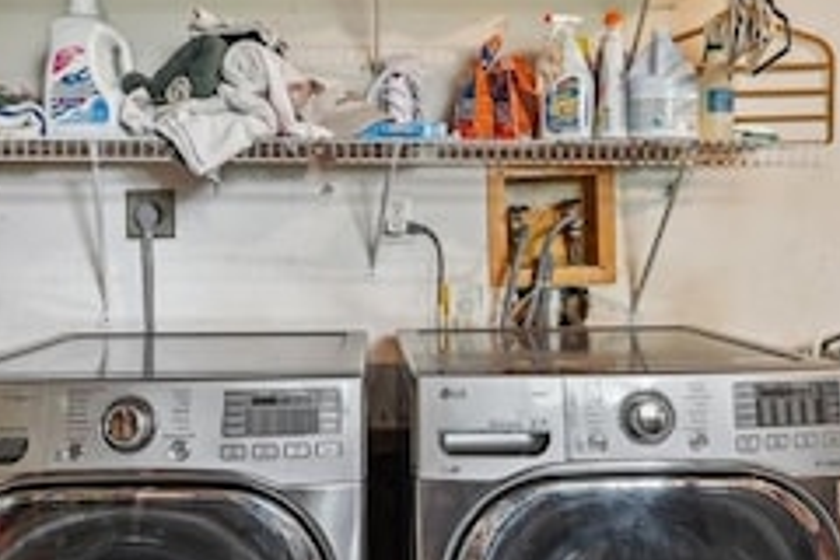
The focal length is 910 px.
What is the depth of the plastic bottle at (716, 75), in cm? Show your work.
Endpoints: (720, 22), (719, 142)
Physical span: about 27.7 cm
Span in pixels = sqrt((720 - 719)^2 + (142 - 22)^2) = 120 px
Depth = focal length * physical span / span in pixels = 910 * 27.7 / 120 = 210.1 cm
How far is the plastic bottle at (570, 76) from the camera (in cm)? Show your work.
Endpoints: (564, 14), (569, 140)
Physical span: about 27.9 cm
Span in pixels = sqrt((569 - 564)^2 + (140 - 14)^2) = 126 px
Depth = focal length * physical span / span in pixels = 910 * 27.9 / 126 = 201.5 cm
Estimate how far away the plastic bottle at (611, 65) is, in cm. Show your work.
Endpoints: (613, 9), (610, 137)
Physical span: about 28.9 cm
Span in pixels = sqrt((613 - 610)^2 + (137 - 9)^2) = 128 px
Depth = focal length * physical span / span in pixels = 910 * 28.9 / 128 = 205.5 cm
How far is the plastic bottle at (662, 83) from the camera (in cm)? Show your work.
Endpoints: (660, 29), (660, 138)
Physical span: about 24.0 cm
Span in pixels = 138 - 29 = 109 px
Depth = focal length * physical span / span in pixels = 910 * 24.0 / 109 = 200.4 cm
